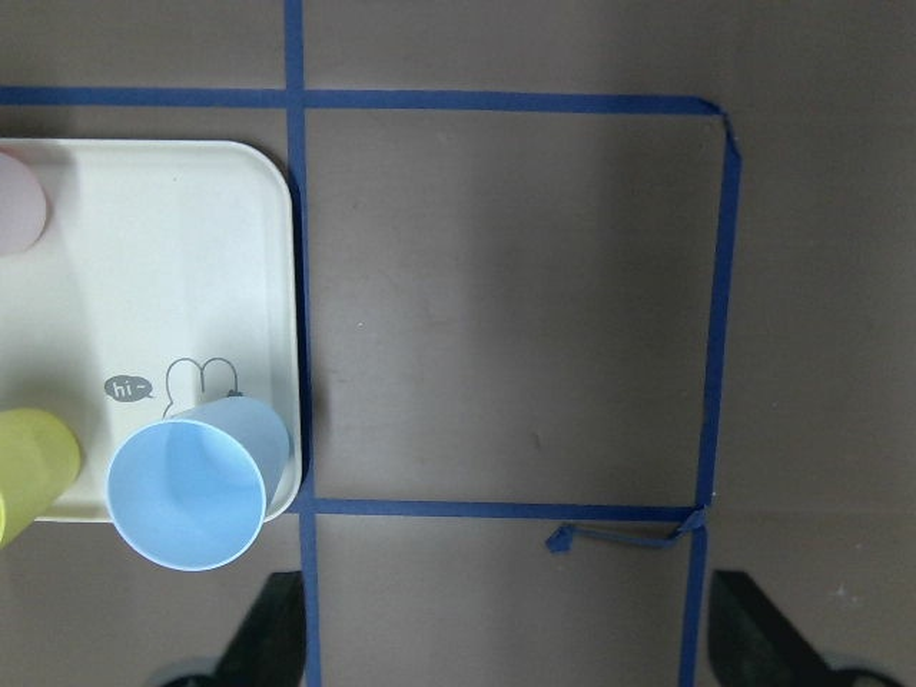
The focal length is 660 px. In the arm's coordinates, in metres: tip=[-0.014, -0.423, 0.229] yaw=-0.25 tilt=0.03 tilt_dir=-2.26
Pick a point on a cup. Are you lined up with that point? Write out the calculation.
Cup: at (192, 478)
Going straight down, the gripper lands at: (489, 390)
Gap right in the image ≈ -0.170 m
Gap up in the image ≈ -0.043 m
Image right, in the arm's axes = (cos(yaw), sin(yaw)) = (cos(-0.25), sin(-0.25)) = (0.969, -0.247)
Image up, in the arm's axes = (-sin(yaw), cos(yaw)) = (0.247, 0.969)
Move = gap right * image right + gap up * image up = -0.170 * (0.969, -0.247) + (-0.043) * (0.247, 0.969) = (-0.175, 0.000) m
Target = tip + move = (-0.014, -0.423) + (-0.175, 0.000) = (-0.189, -0.423) m
Length of the move = sqrt((-0.175)^2 + 0.000^2) = 0.175 m
Lined up (within 0.02 m)? 0.175 >= 0.02, so no
